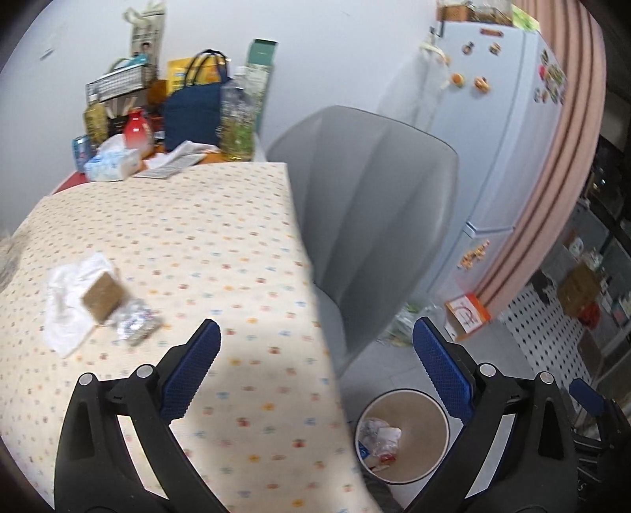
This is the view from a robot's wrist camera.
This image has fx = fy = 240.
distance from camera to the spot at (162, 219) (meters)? 0.321 m
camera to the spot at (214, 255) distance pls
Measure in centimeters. 28.4 cm
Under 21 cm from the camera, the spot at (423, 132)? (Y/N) N
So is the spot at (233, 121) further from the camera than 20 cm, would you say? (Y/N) Y
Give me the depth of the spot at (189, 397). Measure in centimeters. 7.1 cm
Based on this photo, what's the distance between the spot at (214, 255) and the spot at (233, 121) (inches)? 13.9 in
